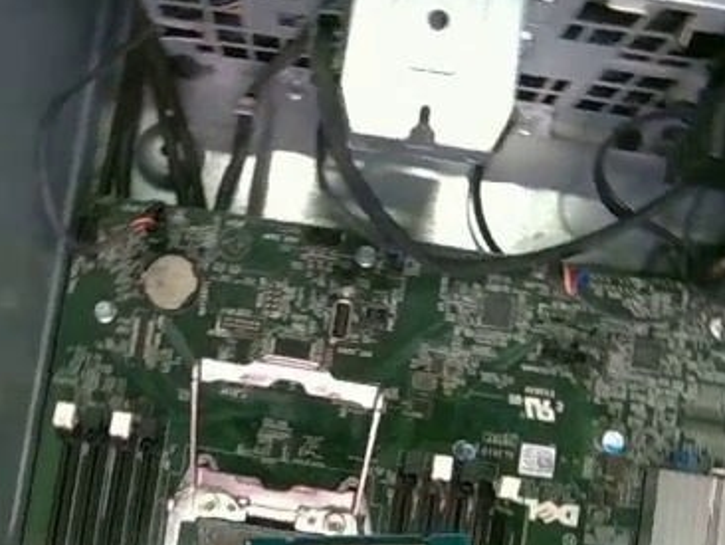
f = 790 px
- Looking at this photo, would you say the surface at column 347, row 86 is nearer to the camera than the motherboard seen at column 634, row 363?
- Yes
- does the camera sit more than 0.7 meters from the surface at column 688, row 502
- No
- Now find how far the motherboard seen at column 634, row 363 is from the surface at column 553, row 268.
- I'd say 0.047 meters.
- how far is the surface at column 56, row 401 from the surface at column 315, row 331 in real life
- The distance is about 0.101 meters.
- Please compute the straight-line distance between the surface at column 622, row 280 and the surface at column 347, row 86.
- The distance is about 0.141 meters.
